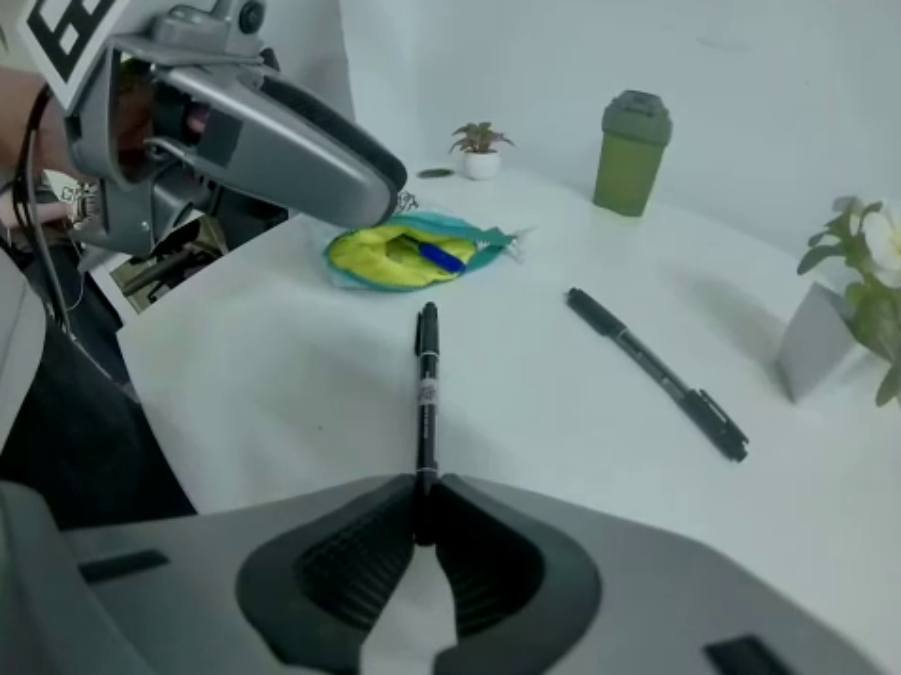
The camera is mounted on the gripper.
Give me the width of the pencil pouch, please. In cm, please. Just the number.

6.0

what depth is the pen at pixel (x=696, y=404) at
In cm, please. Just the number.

12.4

